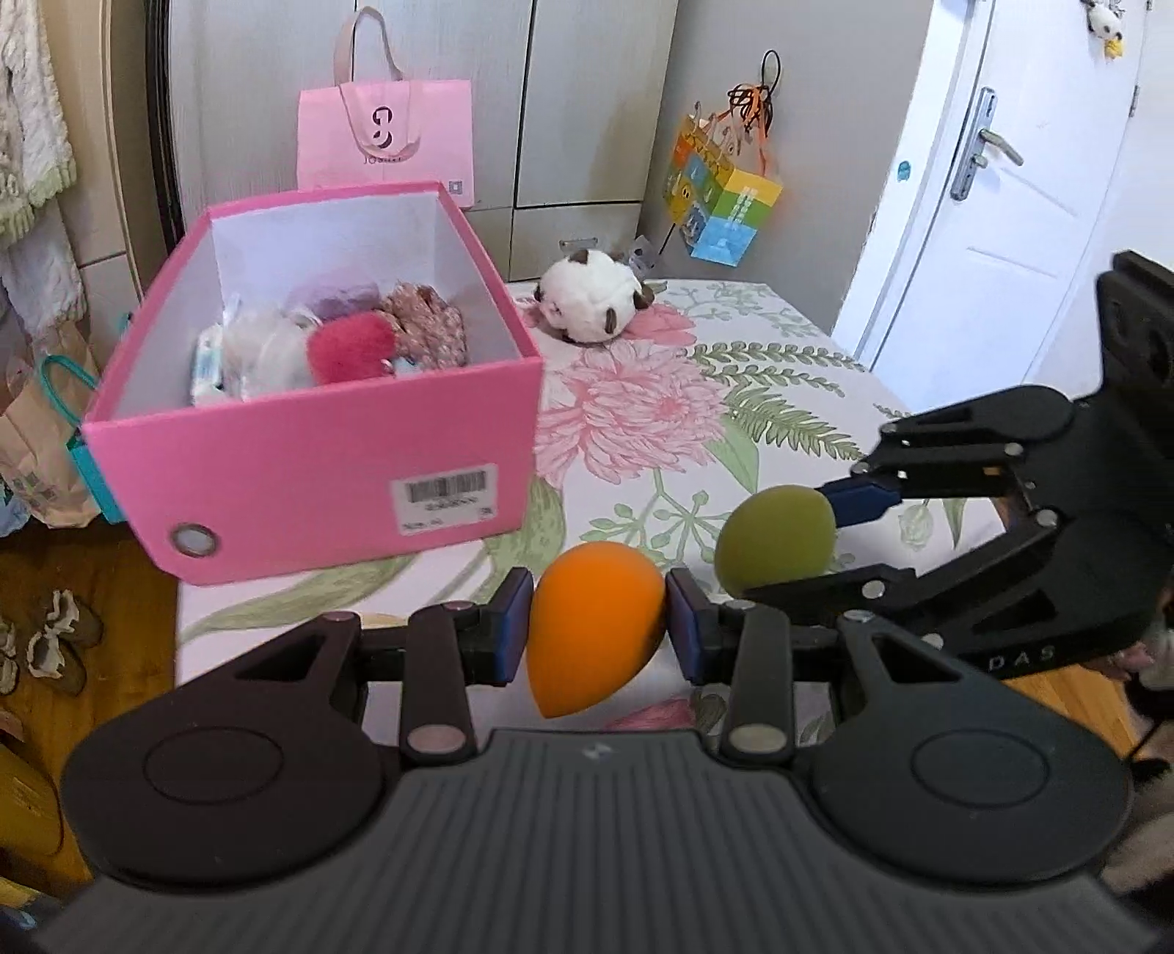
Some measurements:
**Two claims: the green sponge at pixel [780, 534] is to the left of the white plush toy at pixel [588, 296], or the green sponge at pixel [780, 534] is to the right of the white plush toy, from the camera's view. Which direction appears in the false claim: left or right?**
left

**Scanning the image column by column from left to right, which do you reach first, the green sponge at pixel [780, 534] or the orange egg-shaped sponge at pixel [596, 614]?**
the orange egg-shaped sponge

**Which wording, farther from or closer to, turns 'the white plush toy is ___ the lens than the orange egg-shaped sponge at pixel [596, 614]' into a correct statement?**
farther from

**If fog creeps into the image from the bottom edge, which of the orange egg-shaped sponge at pixel [596, 614] or the white plush toy is swallowed first?**
the orange egg-shaped sponge

**Pushing the pink box at pixel [312, 478] rightward: does that bring it nearer the image centre?**
yes

**Using a heat-style depth colormap where near is light and far is dark, would the orange egg-shaped sponge at pixel [596, 614] or the white plush toy be the lighter patch? Answer the white plush toy or the orange egg-shaped sponge at pixel [596, 614].**
the orange egg-shaped sponge

